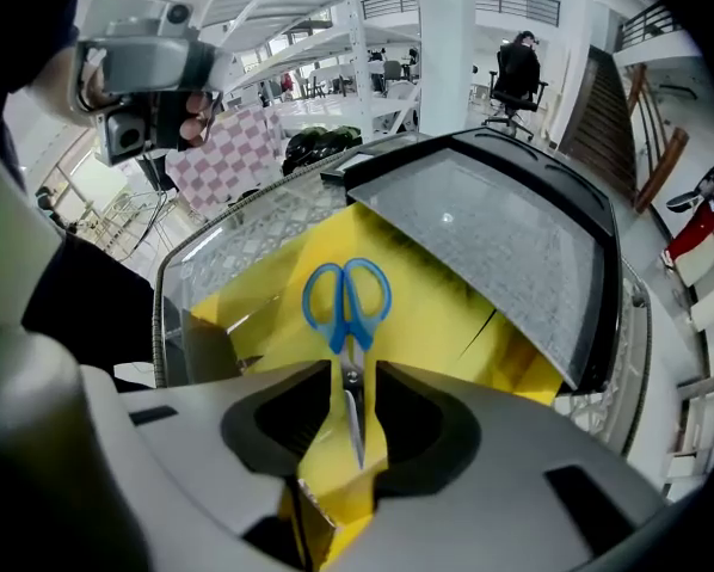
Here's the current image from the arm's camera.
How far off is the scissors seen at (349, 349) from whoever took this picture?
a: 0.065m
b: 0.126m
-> b
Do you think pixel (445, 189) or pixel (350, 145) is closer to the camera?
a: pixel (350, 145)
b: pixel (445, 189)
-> b
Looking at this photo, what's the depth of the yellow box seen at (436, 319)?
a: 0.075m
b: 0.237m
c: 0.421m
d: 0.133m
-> d
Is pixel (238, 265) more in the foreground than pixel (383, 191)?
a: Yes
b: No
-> b
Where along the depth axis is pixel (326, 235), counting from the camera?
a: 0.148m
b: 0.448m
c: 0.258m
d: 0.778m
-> a
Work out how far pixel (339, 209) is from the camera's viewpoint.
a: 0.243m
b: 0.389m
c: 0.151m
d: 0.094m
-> a
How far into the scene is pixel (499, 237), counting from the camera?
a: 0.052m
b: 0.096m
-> b
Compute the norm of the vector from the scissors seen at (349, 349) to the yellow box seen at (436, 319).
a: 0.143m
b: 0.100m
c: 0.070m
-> c
